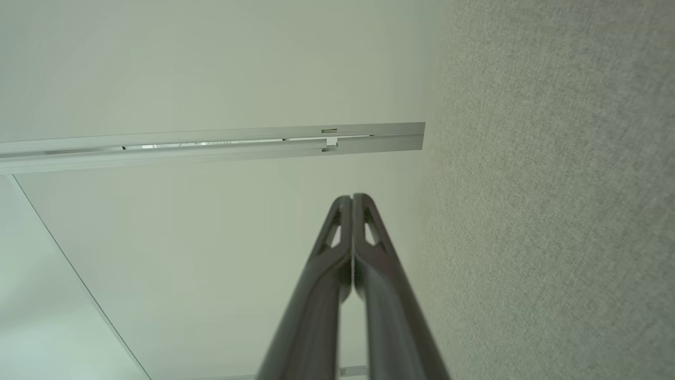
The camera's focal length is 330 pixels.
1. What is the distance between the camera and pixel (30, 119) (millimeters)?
~705 mm
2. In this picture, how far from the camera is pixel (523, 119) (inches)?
~7.6 in
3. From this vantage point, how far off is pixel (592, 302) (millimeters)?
~153 mm
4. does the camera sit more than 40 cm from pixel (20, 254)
yep
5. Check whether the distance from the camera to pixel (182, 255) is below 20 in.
nope
